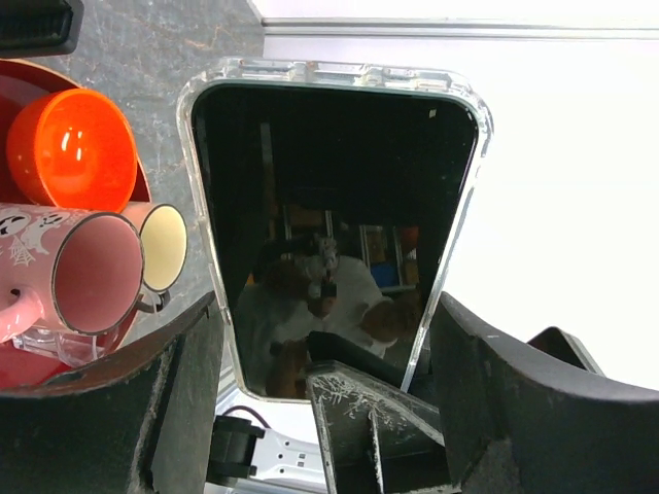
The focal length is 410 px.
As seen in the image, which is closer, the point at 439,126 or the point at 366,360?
the point at 439,126

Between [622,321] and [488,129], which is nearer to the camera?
[488,129]

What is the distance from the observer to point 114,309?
1.001ft

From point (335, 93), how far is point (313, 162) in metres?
0.019

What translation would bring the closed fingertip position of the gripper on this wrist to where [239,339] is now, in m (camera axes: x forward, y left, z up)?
(0.002, 0.034, -0.015)

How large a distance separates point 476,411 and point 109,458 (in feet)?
0.254

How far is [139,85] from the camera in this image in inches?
18.73

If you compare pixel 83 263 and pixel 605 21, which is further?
pixel 605 21

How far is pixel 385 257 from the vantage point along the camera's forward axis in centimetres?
12.5

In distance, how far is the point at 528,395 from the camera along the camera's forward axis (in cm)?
7.0

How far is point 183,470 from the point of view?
9.8 cm

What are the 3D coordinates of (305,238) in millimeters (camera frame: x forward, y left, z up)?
(122, 9, 3)

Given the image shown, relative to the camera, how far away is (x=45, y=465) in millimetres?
57

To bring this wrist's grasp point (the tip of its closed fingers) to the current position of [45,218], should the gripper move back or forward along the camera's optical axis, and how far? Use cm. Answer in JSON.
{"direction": "forward", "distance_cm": 11.1}

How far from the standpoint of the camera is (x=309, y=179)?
4.28 inches

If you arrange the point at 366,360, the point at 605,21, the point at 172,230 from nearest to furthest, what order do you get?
the point at 366,360 → the point at 172,230 → the point at 605,21

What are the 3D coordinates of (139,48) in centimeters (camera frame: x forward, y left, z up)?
(46.9, 23.0, 23.5)

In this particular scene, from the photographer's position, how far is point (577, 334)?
84.1 cm

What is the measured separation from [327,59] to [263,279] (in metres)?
0.852

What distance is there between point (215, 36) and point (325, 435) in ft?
2.164

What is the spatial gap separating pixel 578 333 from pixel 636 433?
92.9 centimetres

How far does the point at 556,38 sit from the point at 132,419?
0.995m

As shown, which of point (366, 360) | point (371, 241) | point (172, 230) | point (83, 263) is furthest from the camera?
point (172, 230)

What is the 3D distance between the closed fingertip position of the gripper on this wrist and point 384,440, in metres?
0.083

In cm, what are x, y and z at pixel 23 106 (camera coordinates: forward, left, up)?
(32.4, 25.4, 11.6)

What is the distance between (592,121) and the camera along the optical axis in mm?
803

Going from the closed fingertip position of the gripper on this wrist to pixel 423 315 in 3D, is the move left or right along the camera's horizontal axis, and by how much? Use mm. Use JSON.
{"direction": "right", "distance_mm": 32}
